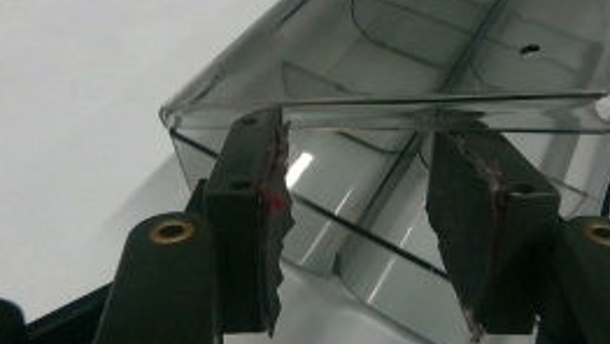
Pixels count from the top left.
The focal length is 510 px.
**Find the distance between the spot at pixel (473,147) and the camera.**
Approximately 0.091 metres

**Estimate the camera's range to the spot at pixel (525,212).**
Approximately 0.075 metres

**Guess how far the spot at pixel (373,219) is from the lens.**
Approximately 0.185 metres

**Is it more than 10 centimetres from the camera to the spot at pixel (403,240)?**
Yes

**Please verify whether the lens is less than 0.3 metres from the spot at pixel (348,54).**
Yes

